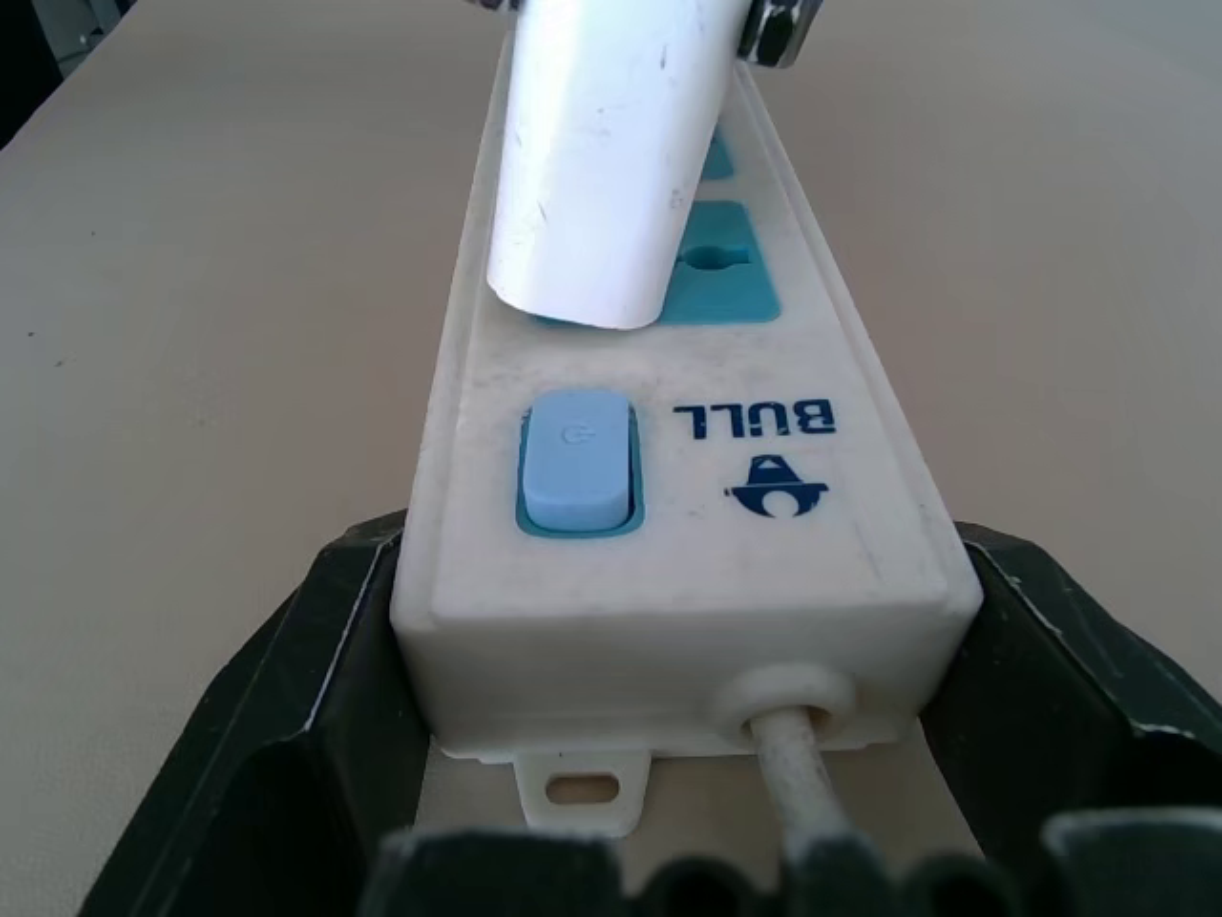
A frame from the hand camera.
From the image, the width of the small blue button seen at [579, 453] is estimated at 10 millimeters.
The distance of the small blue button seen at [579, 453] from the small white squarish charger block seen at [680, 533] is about 13 millimeters.
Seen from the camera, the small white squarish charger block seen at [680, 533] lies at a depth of 73 millimeters.
